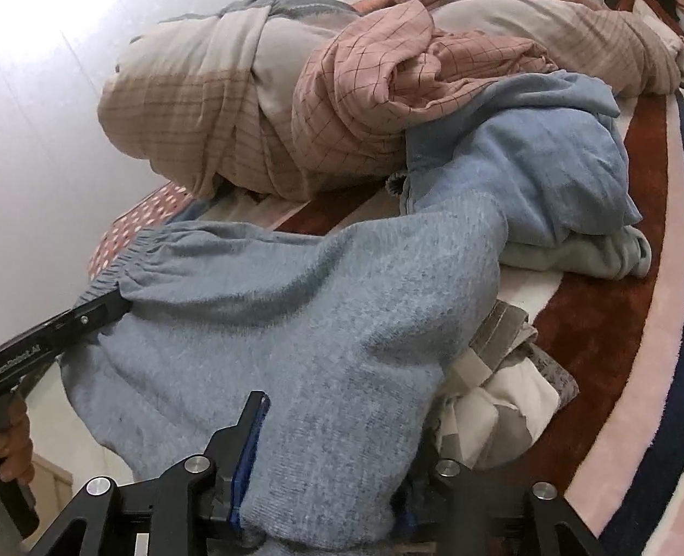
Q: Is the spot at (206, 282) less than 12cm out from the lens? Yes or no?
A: no
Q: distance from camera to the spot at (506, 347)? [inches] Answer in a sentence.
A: The spot at (506, 347) is at a depth of 5.8in.
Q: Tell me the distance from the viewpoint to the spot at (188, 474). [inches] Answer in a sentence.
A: The spot at (188, 474) sits 2.5in from the camera.
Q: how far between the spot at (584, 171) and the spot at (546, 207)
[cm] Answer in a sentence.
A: A string stretched from the spot at (584, 171) to the spot at (546, 207) would measure 3.7cm.
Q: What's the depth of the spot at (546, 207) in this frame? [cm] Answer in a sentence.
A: The depth of the spot at (546, 207) is 18.2cm.
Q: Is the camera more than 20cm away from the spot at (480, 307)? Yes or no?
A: no
